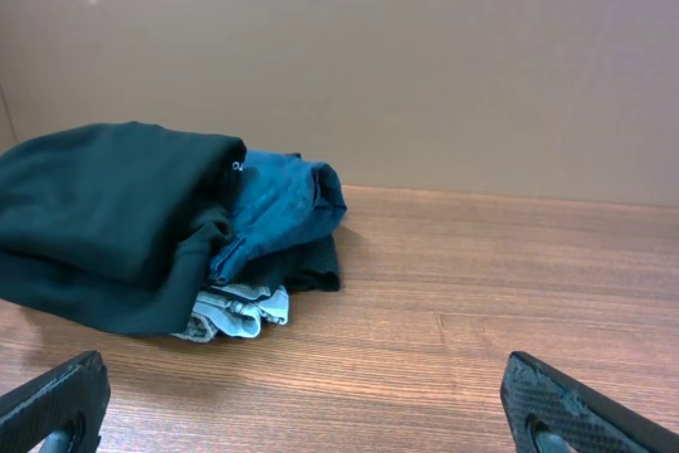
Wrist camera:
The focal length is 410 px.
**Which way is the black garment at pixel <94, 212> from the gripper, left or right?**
The answer is left.

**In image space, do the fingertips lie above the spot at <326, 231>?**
No.

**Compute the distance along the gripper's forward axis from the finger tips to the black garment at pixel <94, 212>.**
The black garment at pixel <94, 212>: 20.7cm.

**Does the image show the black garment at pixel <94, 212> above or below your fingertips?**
In the image, the black garment at pixel <94, 212> is above the fingertips.

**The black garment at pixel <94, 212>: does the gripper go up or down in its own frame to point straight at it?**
Move the gripper down.

